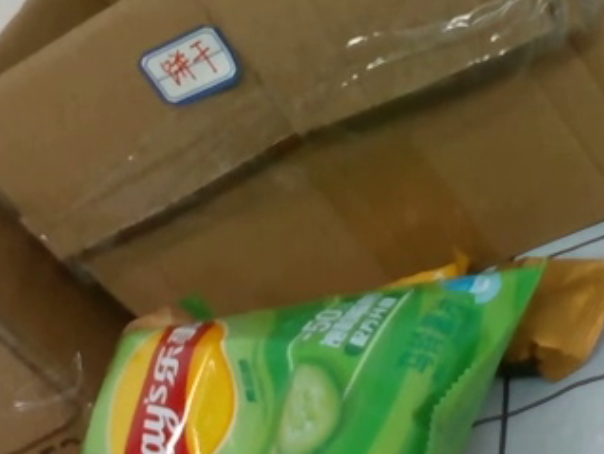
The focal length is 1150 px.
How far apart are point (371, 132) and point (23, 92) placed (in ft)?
0.447

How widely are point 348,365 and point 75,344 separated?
0.203 meters

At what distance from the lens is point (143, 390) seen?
0.424 meters

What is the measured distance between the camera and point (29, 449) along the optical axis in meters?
0.547

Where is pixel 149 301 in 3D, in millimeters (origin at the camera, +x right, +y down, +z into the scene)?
(-69, 34, 533)

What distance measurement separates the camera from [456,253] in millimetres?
490

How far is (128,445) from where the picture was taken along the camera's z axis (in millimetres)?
418

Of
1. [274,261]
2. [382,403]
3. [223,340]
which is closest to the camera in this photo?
[382,403]

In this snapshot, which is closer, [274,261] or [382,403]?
[382,403]

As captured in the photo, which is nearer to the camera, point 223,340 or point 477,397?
point 477,397

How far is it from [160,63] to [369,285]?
14.3 cm

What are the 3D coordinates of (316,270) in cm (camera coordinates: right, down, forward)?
(0.6, 1.9, 51.0)

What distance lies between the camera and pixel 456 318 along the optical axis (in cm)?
37.1

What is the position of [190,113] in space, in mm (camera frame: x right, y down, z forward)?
(-43, -44, 451)

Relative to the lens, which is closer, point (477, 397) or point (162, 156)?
point (477, 397)

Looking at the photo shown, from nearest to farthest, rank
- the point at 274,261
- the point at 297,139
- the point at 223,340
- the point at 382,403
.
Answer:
the point at 382,403
the point at 223,340
the point at 297,139
the point at 274,261

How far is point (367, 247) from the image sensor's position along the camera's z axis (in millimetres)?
497

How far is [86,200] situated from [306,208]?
9.1 cm

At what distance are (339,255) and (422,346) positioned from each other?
5.57 inches

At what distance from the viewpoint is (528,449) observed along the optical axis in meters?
0.415

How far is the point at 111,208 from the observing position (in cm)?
49.0

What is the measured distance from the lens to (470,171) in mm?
463

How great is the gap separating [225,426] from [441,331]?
0.268 feet
